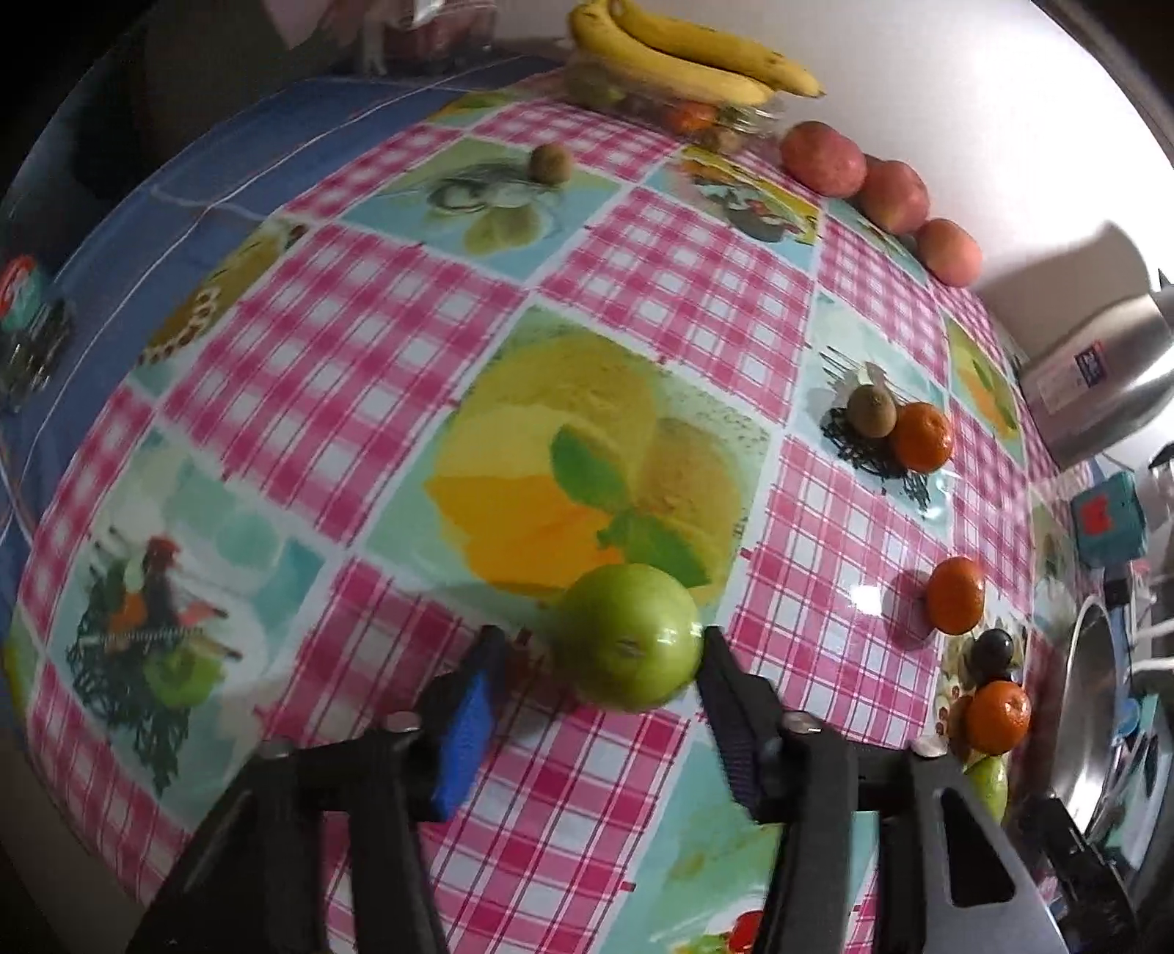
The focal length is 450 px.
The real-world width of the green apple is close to 3.6 centimetres.
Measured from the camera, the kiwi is 18.7 centimetres away.
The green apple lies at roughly 9.5 centimetres from the camera.
